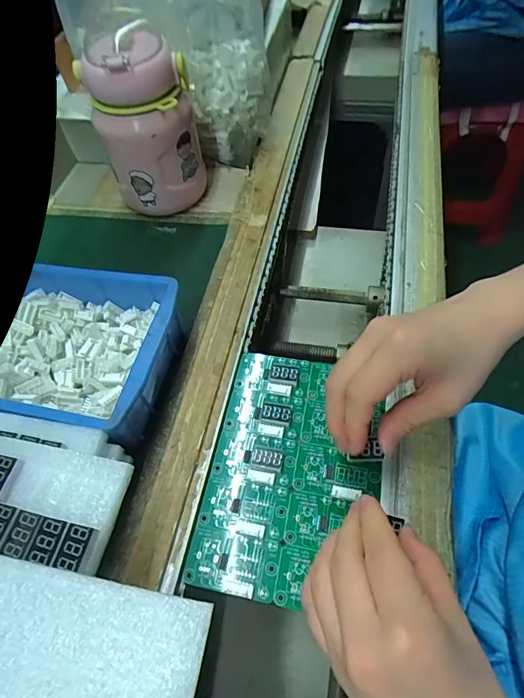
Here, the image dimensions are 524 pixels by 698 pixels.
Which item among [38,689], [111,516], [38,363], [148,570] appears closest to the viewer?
[38,689]

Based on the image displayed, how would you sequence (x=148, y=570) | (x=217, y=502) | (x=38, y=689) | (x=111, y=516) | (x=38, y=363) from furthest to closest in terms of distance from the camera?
(x=38, y=363) > (x=217, y=502) > (x=148, y=570) > (x=111, y=516) > (x=38, y=689)

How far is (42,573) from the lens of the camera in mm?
192

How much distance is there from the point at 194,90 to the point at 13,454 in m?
0.418

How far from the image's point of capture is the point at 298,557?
28.1cm

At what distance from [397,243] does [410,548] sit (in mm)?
301

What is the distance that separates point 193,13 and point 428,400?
48.1 cm

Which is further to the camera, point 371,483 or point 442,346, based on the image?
point 371,483

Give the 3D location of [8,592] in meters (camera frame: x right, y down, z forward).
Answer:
(-0.116, 0.111, 0.188)

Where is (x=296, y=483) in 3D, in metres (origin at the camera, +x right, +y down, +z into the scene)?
(0.026, 0.100, 0.308)

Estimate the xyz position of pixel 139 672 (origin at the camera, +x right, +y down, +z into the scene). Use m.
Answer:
(-0.051, 0.134, 0.171)

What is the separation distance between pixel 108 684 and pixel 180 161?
41.0cm

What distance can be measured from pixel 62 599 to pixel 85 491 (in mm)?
57

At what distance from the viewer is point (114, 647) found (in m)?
0.176

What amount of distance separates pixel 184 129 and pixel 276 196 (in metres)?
0.121

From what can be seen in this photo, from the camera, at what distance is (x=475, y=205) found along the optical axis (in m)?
1.241

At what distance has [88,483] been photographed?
23.3 centimetres

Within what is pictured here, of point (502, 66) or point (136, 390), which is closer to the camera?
point (136, 390)

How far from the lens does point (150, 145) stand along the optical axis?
388 mm

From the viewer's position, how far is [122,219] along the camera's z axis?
18.26 inches

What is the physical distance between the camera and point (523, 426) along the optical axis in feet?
1.579

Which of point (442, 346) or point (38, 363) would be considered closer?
point (442, 346)

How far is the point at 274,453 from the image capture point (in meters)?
0.319
